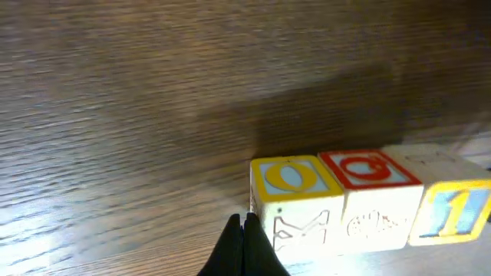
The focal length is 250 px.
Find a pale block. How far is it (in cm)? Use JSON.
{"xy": [454, 211], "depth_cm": 10.2}
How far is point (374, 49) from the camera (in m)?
0.10
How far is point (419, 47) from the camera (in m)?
0.11
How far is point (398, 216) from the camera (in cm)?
9.7
